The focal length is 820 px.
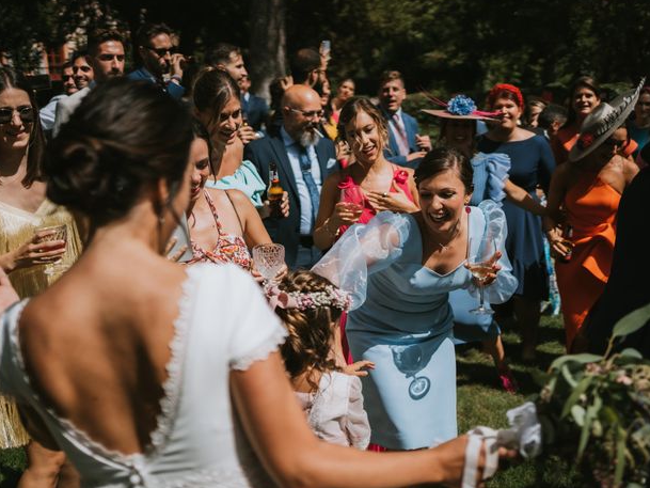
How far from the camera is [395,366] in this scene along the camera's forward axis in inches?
169

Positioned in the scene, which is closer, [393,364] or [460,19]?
[393,364]

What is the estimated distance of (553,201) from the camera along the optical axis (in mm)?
6254

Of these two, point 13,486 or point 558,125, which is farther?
point 558,125

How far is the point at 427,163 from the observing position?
4280 millimetres

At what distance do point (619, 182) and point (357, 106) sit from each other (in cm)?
205

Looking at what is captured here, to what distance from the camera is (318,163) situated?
6.26m

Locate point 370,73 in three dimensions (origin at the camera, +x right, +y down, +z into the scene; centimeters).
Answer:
(218, -812, 3906)

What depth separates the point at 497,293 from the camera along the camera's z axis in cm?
462

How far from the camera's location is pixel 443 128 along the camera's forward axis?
6.51 meters

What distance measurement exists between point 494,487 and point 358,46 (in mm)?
29246

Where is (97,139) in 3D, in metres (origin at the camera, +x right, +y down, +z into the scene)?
(-0.46, -0.21, 1.65)

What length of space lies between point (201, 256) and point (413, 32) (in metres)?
30.4

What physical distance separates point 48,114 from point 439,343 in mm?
3730

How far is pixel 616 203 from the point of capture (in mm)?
6046

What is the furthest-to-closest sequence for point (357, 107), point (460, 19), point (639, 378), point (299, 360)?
point (460, 19), point (357, 107), point (299, 360), point (639, 378)

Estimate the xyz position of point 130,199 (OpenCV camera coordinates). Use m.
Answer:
(-0.39, -0.09, 1.66)

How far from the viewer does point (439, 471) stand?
1842mm

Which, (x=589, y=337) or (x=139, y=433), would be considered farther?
(x=589, y=337)

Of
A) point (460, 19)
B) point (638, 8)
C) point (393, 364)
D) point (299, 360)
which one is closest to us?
point (299, 360)

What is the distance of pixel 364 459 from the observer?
68.3 inches

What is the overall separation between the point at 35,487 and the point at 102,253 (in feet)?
8.35
